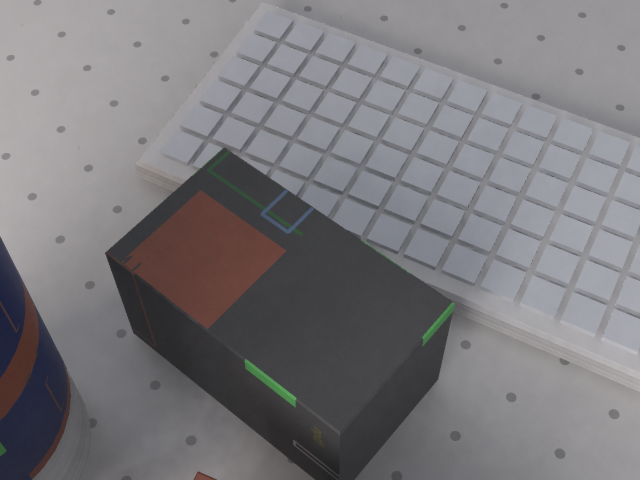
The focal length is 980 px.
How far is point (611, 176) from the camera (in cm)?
47.4
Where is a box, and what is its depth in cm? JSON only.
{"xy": [282, 315], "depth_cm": 37.2}
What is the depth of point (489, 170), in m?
0.480
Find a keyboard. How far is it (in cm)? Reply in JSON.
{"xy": [434, 179], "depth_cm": 47.3}
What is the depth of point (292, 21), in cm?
53.4
